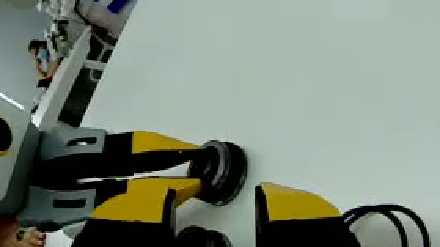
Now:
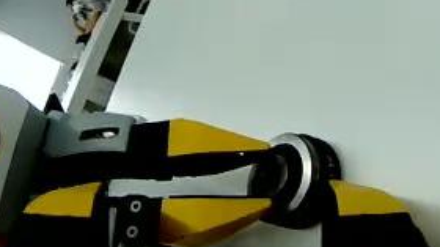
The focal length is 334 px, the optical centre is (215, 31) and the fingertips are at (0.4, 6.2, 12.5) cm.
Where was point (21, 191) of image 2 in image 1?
[22, 181]
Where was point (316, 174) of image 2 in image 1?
[228, 164]
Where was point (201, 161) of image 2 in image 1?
[154, 159]
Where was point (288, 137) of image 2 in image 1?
[213, 142]
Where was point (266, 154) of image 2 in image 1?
[197, 153]
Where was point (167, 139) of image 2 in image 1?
[131, 143]
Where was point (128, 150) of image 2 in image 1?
[103, 151]
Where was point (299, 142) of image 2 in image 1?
[219, 145]
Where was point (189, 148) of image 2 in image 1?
[146, 148]
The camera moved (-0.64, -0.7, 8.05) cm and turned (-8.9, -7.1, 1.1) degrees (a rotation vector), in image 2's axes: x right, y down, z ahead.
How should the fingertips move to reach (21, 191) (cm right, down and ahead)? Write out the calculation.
In image 1: (22, 181)
Lens distortion: noticeable, but triangulation still works here
With the camera's turn undone = (22, 181) rotated by (8.9, 7.1, -1.1) degrees = (84, 118)
Parallax in y = 118 - 191 = -73 px
Pixels from centre = 118 - 31 = 87 px
Depth = (focal length · move down - pixels from centre · move ahead) / parallax = (334 · (-0.7) - 87 · 8.05) / (-73) = (-233.8 - 700.35) / (-73) = -934.15 / (-73) = 12.8 cm
Right of the camera ≈ -9.4 cm
Down from the camera ≈ 7.7 cm
From the fingertips = (right, down, depth) - fingertips = (-9.4, 7.7, 12.8) - (0.4, 6.2, 12.5) = (-9.8, 1.5, 0.3) cm
If I closed now, would that point be between the fingertips? no
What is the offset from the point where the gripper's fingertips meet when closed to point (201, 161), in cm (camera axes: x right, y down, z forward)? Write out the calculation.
In image 1: (154, 159)
Lens distortion: noticeable, but triangulation still works here
With the camera's turn undone = (154, 159) rotated by (8.9, 7.1, -1.1) degrees = (200, 102)
Parallax in y = 102 - 161 = -59 px
Pixels from centre = 102 - 31 = 71 px
Depth = (focal length · move down - pixels from centre · move ahead) / parallax = (334 · (-0.7) - 71 · 8.05) / (-59) = (-233.8 - 571.55) / (-59) = -805.35 / (-59) = 13.7 cm
Right of the camera ≈ -0.6 cm
Down from the camera ≈ 5.6 cm
From the fingertips = (right, down, depth) - fingertips = (-0.6, 5.6, 13.7) - (0.4, 6.2, 12.5) = (-1.0, -0.6, 1.2) cm
If I closed now, would that point be between the fingertips? maybe
